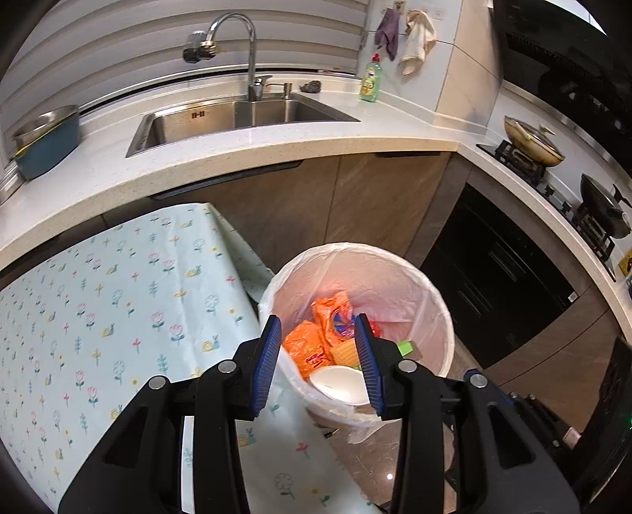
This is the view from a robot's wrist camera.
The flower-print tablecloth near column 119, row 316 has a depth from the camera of 208 millimeters.
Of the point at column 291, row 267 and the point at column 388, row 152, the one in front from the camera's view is the point at column 291, row 267.
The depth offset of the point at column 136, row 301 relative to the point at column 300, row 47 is -508 millimeters.
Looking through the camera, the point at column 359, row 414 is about 199 millimeters away.
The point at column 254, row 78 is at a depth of 630 millimeters.
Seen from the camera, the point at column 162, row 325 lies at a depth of 215 millimeters.
